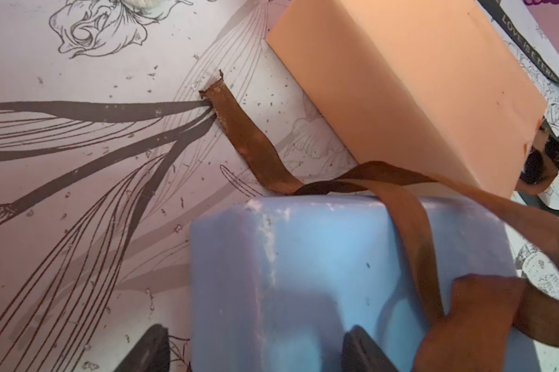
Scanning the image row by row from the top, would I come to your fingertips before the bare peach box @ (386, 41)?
no

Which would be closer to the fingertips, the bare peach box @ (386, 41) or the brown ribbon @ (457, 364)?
brown ribbon

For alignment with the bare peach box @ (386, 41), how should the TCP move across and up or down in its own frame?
right: 7.1 cm / up: 6.8 cm

